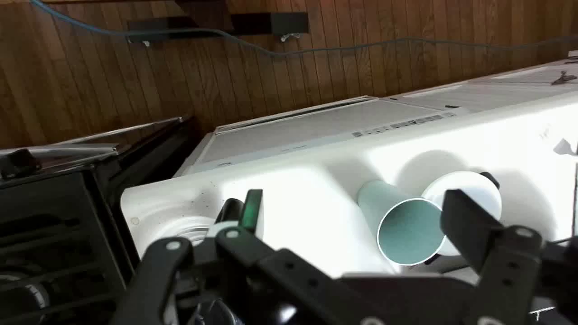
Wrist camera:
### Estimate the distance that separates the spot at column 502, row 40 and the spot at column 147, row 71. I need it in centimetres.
149.5 cm

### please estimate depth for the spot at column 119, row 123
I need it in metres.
1.357 m

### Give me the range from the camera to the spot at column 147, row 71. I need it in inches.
51.8 in

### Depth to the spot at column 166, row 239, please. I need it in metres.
0.108 m

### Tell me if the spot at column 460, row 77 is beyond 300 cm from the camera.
no

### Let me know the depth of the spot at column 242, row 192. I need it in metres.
0.496 m

